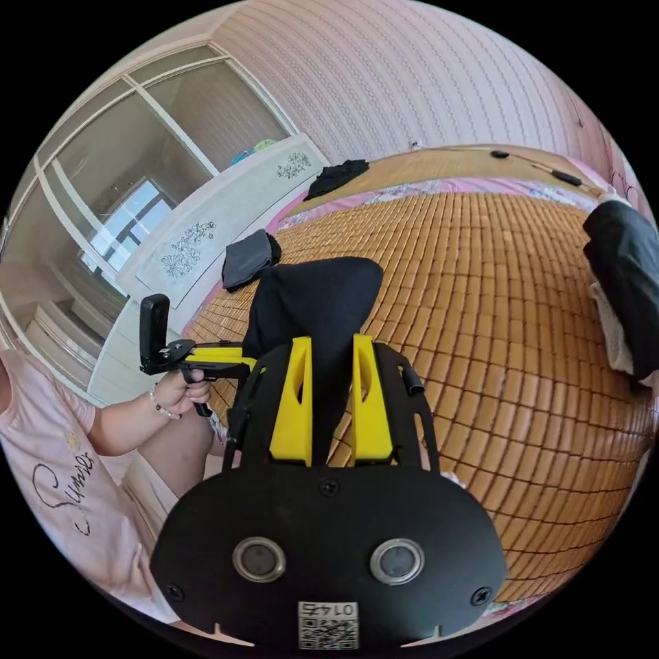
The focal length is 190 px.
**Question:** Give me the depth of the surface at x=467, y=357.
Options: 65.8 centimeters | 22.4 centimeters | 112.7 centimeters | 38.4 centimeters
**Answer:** 22.4 centimeters

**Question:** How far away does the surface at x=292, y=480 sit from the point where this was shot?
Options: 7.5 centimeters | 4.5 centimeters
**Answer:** 4.5 centimeters

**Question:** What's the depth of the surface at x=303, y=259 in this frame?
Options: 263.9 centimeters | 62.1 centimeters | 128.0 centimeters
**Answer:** 62.1 centimeters

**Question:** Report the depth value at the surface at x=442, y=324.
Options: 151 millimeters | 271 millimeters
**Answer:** 271 millimeters

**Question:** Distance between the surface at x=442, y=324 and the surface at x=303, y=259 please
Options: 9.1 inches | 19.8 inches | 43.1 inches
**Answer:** 19.8 inches

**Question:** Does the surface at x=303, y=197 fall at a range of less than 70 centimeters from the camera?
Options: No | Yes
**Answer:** No

